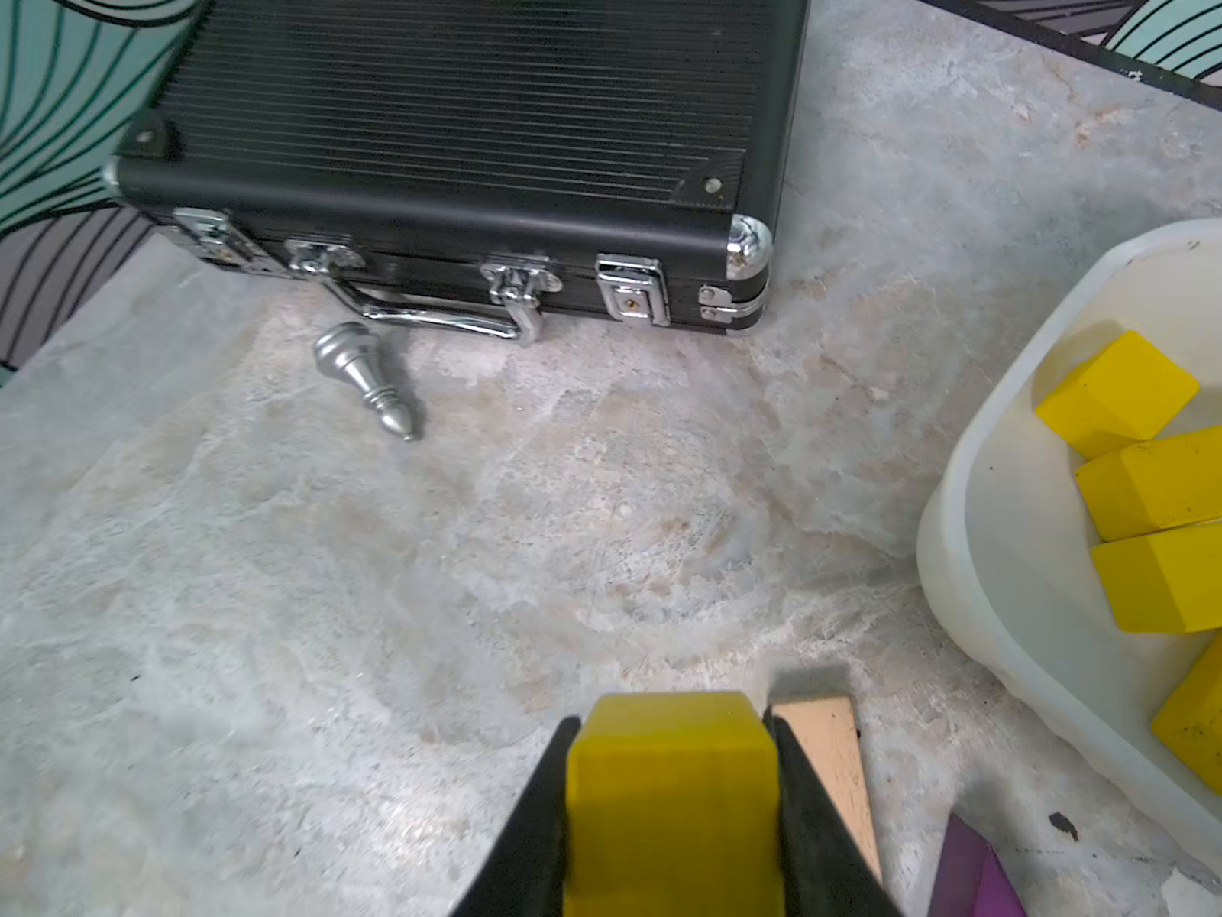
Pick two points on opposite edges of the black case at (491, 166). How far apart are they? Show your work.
Actual size ≈ 28.9 cm
Opposite edges: (108, 166), (783, 166)
Size in the image = 783 - 108 = 675 px
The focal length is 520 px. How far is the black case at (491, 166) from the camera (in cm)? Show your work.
Depth = focal length × actual size / size in the image = 520 × 28.9 / 675 = 22.3 cm
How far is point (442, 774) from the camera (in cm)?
20.2
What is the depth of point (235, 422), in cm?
25.6
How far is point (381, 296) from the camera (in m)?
0.251
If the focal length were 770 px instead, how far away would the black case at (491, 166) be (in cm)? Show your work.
Depth = focal length × actual size / size in the image = 770 × 28.9 / 675 = 33.0 cm
